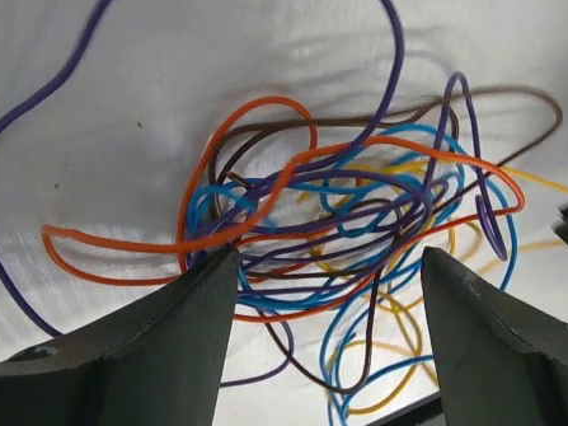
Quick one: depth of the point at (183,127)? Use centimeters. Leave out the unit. 12.3
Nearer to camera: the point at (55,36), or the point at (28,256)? point at (55,36)
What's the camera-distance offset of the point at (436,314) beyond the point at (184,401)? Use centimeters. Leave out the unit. 2.3
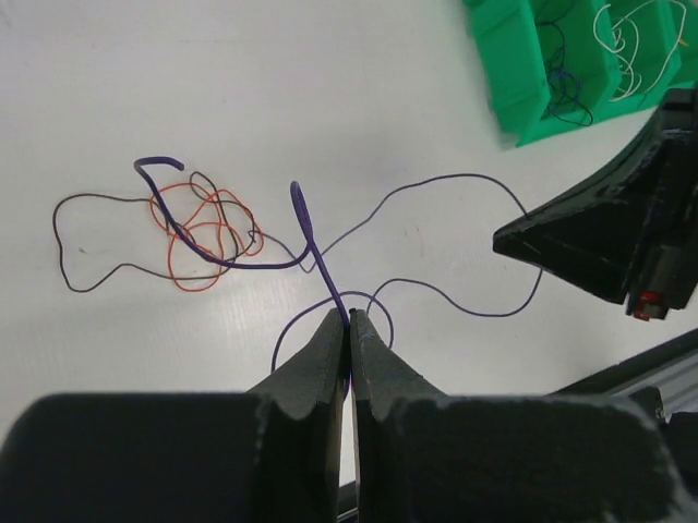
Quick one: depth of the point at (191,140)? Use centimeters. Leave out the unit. 37.9
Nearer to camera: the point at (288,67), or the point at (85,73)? point at (85,73)
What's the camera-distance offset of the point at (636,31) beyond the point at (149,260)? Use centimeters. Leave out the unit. 18.3
